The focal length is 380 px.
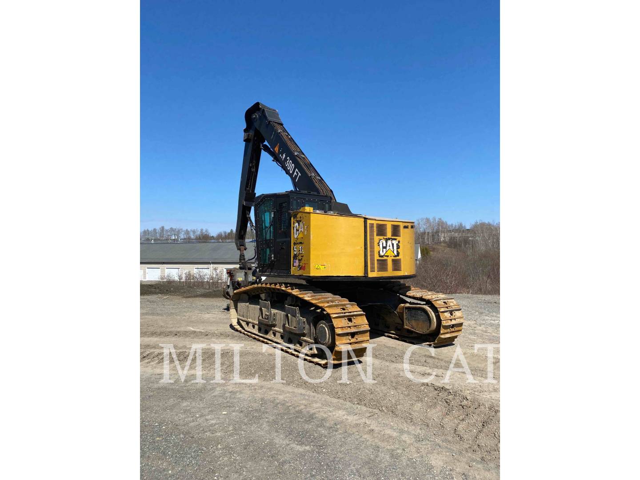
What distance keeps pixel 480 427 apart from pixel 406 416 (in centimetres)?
91

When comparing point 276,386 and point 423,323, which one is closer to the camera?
point 276,386

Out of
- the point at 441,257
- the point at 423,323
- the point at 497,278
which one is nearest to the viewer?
the point at 423,323

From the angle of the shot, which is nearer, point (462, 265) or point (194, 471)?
point (194, 471)

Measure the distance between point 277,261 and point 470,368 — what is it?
179 inches

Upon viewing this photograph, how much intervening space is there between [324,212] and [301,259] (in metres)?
1.06

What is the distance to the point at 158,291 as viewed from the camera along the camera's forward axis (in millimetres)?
23000

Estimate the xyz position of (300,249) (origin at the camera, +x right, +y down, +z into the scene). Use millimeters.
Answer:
(-394, 186, 7754)

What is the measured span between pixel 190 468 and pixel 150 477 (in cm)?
36

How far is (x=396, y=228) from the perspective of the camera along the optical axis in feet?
27.6

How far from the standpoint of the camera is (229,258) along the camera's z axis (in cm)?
3325

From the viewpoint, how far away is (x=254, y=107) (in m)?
11.8

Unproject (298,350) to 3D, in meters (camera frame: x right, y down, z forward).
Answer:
(-0.46, 2.33, 8.02)

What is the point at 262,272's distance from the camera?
9.41 m

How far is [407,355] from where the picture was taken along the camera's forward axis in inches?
305

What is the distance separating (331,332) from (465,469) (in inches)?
139

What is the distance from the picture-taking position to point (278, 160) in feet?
36.2

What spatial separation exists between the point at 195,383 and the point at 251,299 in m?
4.30

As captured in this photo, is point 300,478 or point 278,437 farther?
point 278,437

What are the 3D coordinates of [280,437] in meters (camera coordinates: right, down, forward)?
(-0.45, 2.25, 4.34)

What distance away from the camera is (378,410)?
5.22 meters

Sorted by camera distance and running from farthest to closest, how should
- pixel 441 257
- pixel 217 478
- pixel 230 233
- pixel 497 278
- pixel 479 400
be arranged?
pixel 230 233 → pixel 441 257 → pixel 497 278 → pixel 479 400 → pixel 217 478

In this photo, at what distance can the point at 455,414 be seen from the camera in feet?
16.6
